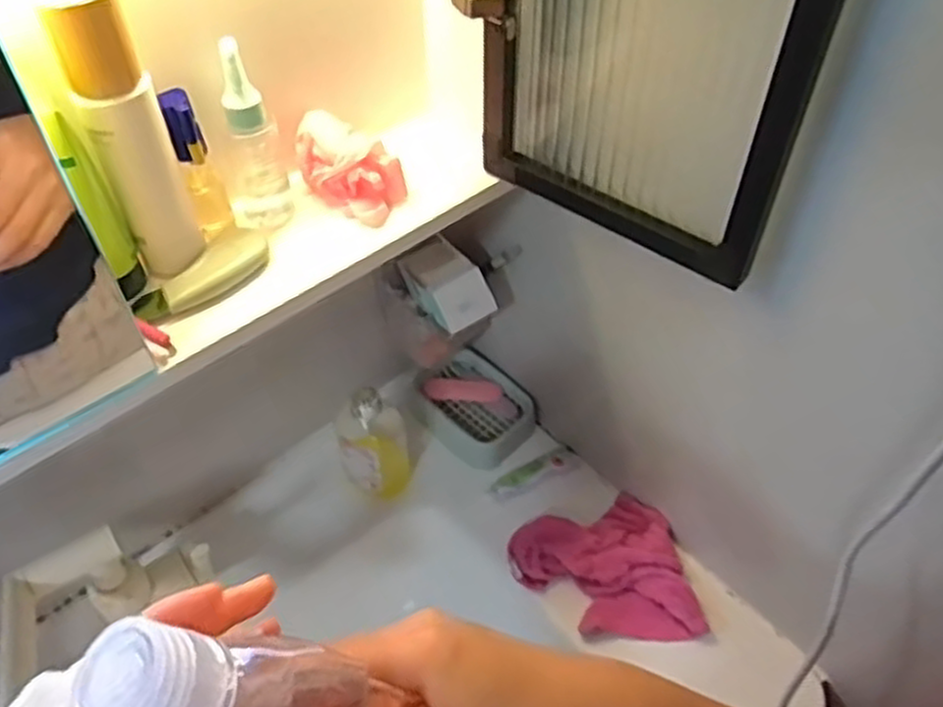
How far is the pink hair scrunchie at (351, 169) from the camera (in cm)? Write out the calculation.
Opposite edges: (295, 136), (406, 199)
Real span ≈ 8.5 cm
Apparent span = √((406 - 295)² + (199 - 136)²) = 128 px
Focal length ≈ 780 px
Distance from the camera = focal length · real span / apparent span = 780 · 8.5 / 128 = 51.8 cm
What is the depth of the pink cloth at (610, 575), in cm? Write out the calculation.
Opposite edges: (511, 567), (683, 567)
Real span ≈ 15.2 cm
Apparent span = 683 - 511 = 172 px
Distance from the camera = focal length · real span / apparent span = 780 · 15.2 / 172 = 68.9 cm
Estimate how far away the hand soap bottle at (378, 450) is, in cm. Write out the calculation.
Opposite edges: (363, 389), (388, 500)
Real span ≈ 10.5 cm
Apparent span = √((388 - 363)² + (500 - 389)²) = 114 px
Distance from the camera = focal length · real span / apparent span = 780 · 10.5 / 114 = 71.8 cm
